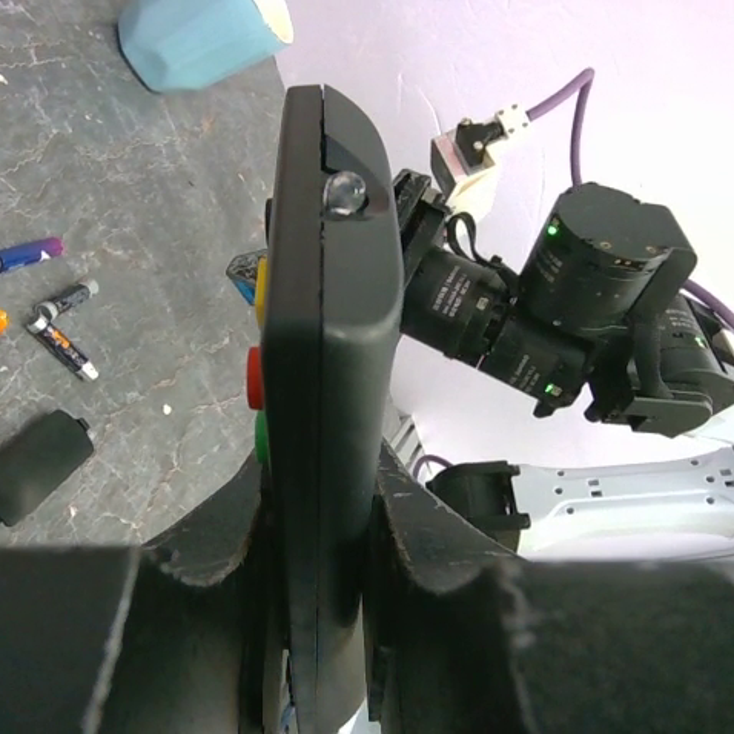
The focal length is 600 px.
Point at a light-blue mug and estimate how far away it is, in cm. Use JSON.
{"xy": [183, 43], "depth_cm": 41.9}
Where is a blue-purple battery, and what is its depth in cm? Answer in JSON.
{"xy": [37, 251], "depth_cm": 29.8}
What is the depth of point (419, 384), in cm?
84.8
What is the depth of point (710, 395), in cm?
33.4
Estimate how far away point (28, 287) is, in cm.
29.8
